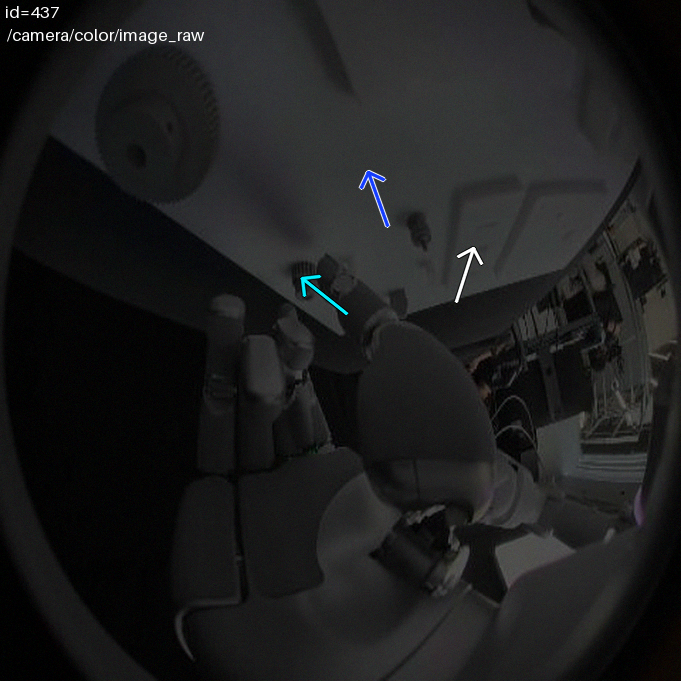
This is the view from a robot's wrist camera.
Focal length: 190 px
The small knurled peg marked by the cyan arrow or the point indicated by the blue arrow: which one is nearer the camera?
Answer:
The point indicated by the blue arrow
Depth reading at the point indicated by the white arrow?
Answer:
13.2 centimetres
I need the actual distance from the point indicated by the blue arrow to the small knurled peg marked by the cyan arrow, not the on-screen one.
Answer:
7.9 centimetres
